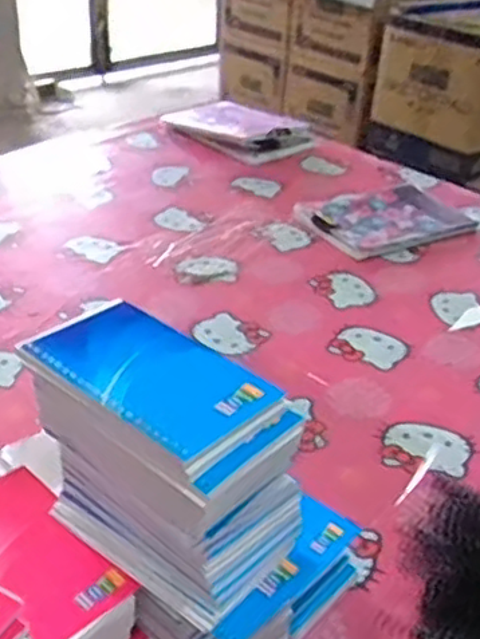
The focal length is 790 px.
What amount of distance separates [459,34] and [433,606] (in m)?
1.782

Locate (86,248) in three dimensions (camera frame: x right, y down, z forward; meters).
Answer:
(-0.200, -0.092, 1.029)

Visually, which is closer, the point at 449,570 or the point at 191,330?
the point at 449,570

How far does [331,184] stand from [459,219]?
0.233m

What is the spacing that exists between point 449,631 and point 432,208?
29.11 inches

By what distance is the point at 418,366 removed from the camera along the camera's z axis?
85.1 cm

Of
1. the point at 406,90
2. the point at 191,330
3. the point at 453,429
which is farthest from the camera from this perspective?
the point at 406,90

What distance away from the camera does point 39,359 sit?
43.2cm

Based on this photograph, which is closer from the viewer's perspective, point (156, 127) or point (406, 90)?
point (156, 127)

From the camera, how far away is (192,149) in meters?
1.326

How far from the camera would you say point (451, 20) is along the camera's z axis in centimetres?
204.2

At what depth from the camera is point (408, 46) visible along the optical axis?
2.123m

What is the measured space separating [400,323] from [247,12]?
191.1cm

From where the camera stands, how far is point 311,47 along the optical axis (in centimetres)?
244.7

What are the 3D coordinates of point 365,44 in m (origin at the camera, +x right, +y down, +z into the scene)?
(0.361, -0.792, 2.343)

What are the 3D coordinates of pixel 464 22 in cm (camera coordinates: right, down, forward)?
(56.2, -74.4, 204.5)

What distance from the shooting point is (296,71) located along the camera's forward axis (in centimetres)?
250.1

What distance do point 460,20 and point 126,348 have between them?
1886mm

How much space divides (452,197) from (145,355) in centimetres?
88.9

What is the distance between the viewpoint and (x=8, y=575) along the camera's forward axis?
1.470 feet

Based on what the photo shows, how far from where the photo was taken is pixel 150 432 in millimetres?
390

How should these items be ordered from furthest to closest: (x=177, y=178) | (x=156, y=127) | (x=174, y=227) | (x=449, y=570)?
1. (x=156, y=127)
2. (x=177, y=178)
3. (x=174, y=227)
4. (x=449, y=570)

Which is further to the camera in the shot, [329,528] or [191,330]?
[191,330]
